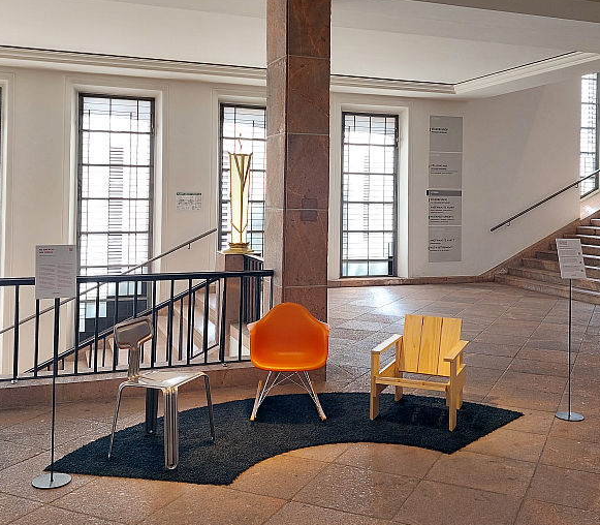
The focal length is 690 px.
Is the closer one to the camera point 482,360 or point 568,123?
point 482,360

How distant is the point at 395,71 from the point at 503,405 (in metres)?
5.96

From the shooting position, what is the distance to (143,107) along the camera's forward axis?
9554 millimetres

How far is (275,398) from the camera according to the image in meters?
4.66

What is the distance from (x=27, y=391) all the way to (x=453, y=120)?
8.24 meters

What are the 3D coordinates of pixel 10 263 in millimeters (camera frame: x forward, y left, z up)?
(8753, 3613, -8)

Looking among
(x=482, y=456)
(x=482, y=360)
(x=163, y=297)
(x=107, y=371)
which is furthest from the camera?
(x=163, y=297)

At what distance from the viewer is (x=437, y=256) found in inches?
430

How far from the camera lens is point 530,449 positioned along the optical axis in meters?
3.65

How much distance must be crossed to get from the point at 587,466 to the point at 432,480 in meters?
0.83

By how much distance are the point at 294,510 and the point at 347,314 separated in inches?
199

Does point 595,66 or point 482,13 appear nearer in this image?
point 482,13

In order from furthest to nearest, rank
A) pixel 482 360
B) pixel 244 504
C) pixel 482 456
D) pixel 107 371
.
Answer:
1. pixel 482 360
2. pixel 107 371
3. pixel 482 456
4. pixel 244 504

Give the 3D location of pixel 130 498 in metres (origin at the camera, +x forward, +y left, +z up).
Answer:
(3.04, 0.74, -1.04)

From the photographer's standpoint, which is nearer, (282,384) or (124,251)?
(282,384)

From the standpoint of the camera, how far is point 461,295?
9566mm

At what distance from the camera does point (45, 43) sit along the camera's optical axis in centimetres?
781

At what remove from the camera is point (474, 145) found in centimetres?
1094

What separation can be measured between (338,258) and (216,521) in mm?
7868

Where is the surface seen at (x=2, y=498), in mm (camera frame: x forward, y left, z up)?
(3041, 1295, -1029)

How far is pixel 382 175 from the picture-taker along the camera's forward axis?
10883 mm

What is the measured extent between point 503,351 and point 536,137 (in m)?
6.33

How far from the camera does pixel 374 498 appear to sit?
3.04m
